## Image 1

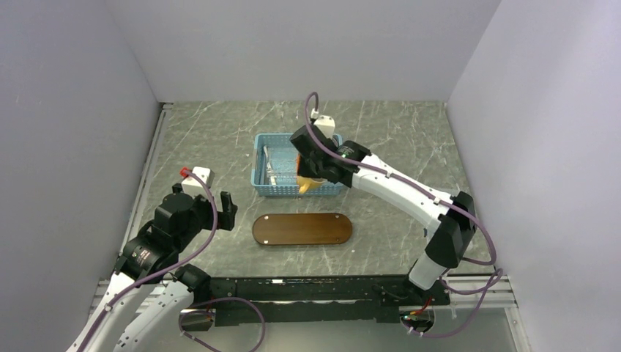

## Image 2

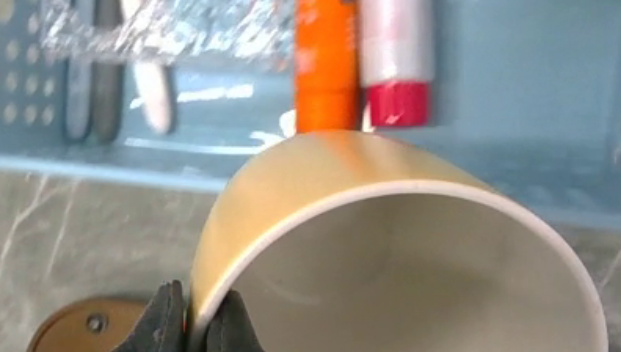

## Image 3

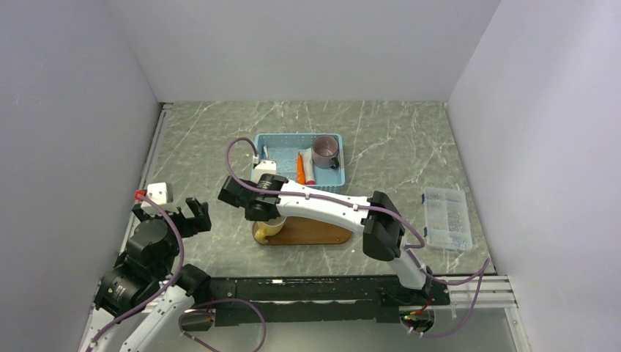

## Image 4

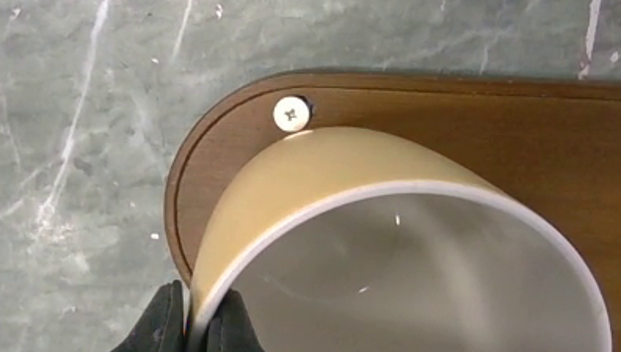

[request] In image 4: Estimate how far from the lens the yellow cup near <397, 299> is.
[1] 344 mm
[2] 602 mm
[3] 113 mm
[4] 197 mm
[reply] 4
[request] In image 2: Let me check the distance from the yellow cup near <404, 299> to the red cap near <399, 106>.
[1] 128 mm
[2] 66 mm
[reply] 1
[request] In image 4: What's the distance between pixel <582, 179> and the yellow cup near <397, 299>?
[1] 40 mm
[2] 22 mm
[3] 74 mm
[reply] 3
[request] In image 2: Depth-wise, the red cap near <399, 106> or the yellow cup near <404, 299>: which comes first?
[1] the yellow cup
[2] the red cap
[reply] 1
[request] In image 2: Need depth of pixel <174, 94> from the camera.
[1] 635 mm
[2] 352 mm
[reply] 2
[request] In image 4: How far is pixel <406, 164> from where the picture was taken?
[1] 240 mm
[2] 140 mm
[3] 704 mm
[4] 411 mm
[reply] 2
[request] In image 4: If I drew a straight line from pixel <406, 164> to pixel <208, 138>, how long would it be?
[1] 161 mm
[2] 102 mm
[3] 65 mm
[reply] 2
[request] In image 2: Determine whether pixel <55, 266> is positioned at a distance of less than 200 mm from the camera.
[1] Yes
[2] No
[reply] 2
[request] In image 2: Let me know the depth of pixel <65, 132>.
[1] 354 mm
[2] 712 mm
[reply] 1
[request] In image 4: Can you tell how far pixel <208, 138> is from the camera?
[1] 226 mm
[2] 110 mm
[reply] 1
